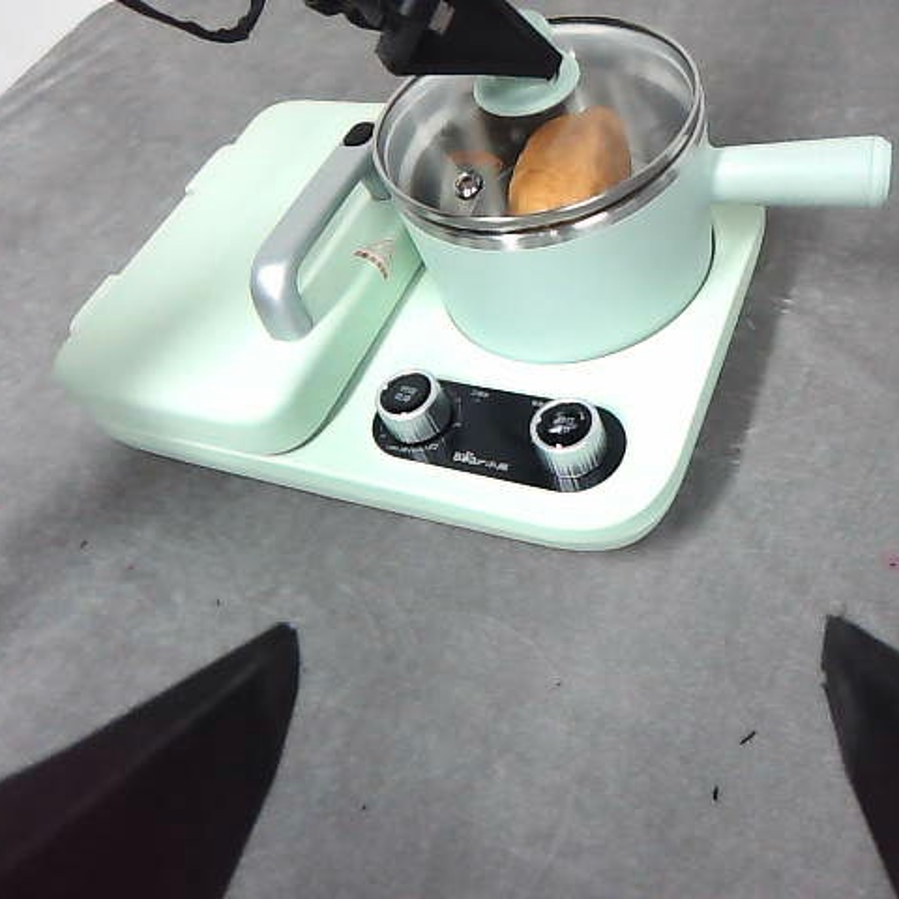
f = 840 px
1. Is the lid located at (639, 79) sitting left or right of the fingertips?
right
2. For alignment with the potato located at (575, 158), what lateral step should the arm take? (Unit: cm) Positive means right.
+0.7
3. How far is the potato located at (575, 158) beyond where the jaws currently end, along the gripper axis? (Unit: cm)
31.0
